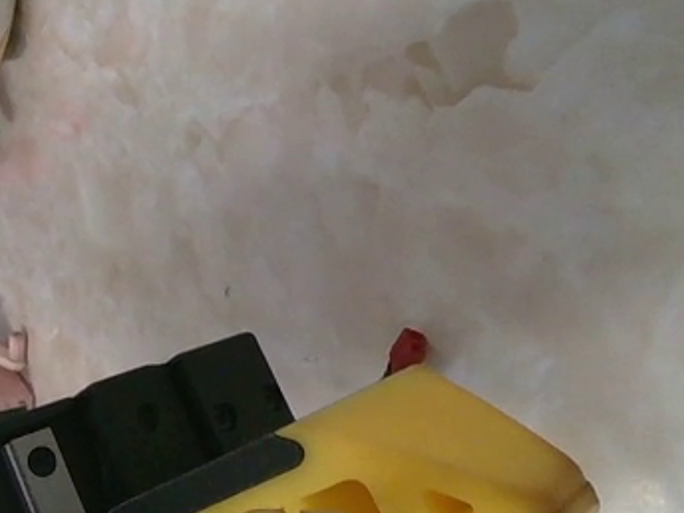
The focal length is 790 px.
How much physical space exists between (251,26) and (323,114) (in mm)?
52

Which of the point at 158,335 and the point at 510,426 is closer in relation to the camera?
the point at 510,426

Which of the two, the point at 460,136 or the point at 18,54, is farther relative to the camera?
the point at 18,54

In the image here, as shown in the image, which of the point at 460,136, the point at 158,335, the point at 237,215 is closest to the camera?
the point at 460,136

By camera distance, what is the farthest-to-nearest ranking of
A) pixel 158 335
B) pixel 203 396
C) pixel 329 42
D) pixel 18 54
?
pixel 18 54, pixel 158 335, pixel 329 42, pixel 203 396

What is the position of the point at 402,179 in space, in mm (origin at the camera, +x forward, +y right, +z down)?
(249, 19, -24)

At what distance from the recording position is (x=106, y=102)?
1.284 feet

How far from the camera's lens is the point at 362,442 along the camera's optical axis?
0.360 feet

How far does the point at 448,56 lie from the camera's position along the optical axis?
0.749 feet

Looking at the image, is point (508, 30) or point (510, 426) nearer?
point (510, 426)

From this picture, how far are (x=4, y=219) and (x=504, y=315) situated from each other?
0.421 m

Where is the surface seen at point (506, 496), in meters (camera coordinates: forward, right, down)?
(0.104, 0.021, 0.031)

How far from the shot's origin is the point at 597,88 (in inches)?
7.74

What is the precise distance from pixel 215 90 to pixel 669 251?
194 millimetres

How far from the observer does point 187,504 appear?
0.386 ft

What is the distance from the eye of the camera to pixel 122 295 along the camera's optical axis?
1.346 feet

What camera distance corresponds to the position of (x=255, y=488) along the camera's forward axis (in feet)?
0.375

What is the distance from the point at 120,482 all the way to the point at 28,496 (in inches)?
0.70

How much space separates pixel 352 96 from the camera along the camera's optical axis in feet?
0.852

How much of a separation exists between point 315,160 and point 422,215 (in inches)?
2.08

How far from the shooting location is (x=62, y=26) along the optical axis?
1.374ft

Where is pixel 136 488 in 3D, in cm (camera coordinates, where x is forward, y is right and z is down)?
(15.3, -4.1, 4.6)

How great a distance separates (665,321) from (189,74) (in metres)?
0.219
